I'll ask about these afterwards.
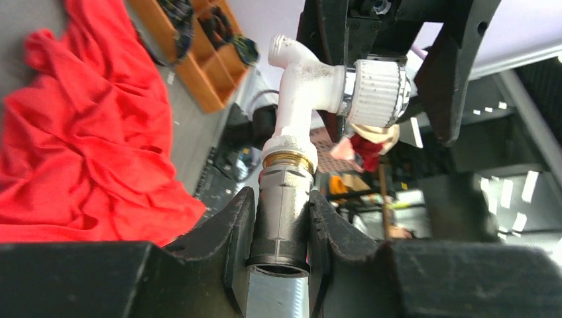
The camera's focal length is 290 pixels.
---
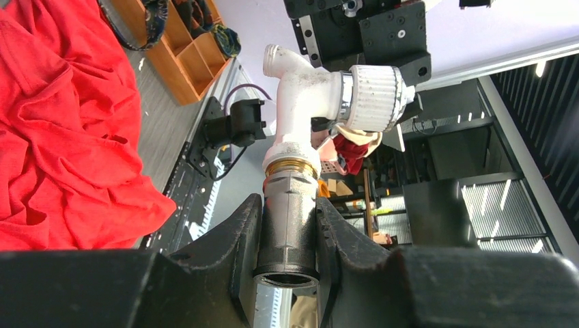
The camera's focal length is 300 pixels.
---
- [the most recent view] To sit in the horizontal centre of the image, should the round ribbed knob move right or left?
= left
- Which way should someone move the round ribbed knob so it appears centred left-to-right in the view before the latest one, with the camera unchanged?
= left
